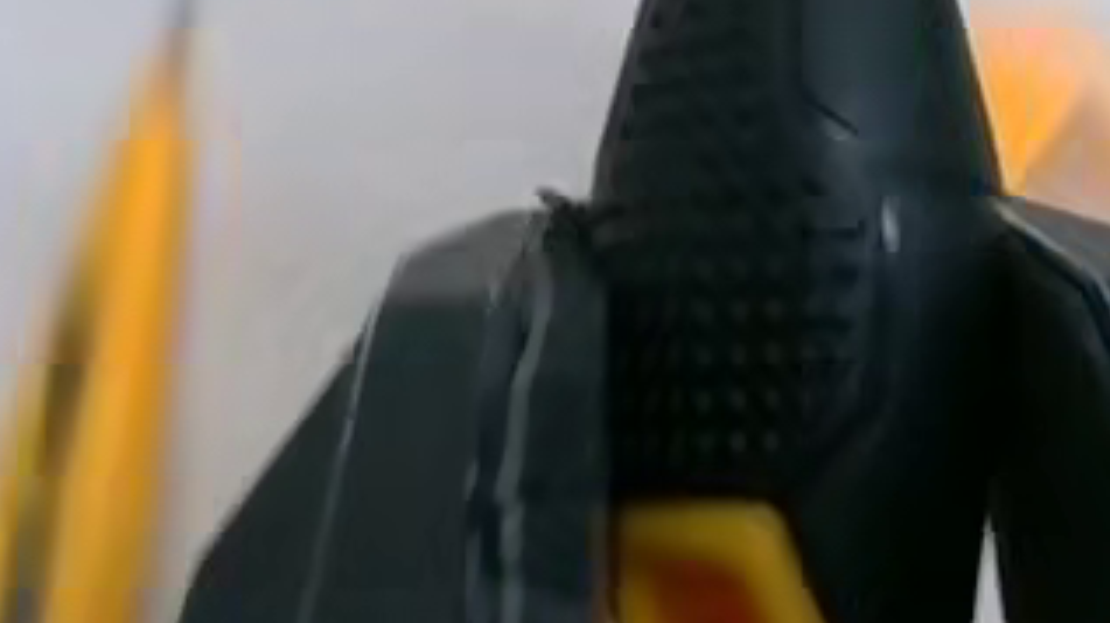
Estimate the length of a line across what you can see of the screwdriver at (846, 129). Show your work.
Physical size ≈ 2.3 cm
Edge pixels: (607, 129), (985, 129)
Size in the image = 985 - 607 = 378 px
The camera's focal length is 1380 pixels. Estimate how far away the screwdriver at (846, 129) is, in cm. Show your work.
Distance = focal length · physical size / size in the image = 1380 · 2.3 / 378 = 8.4 cm
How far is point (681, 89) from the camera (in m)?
0.08
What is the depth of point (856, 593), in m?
0.07
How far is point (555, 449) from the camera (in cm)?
6.6
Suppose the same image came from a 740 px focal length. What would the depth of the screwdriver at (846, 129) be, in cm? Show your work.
Distance = focal length · physical size / size in the image = 740 · 2.3 / 378 = 4.5 cm
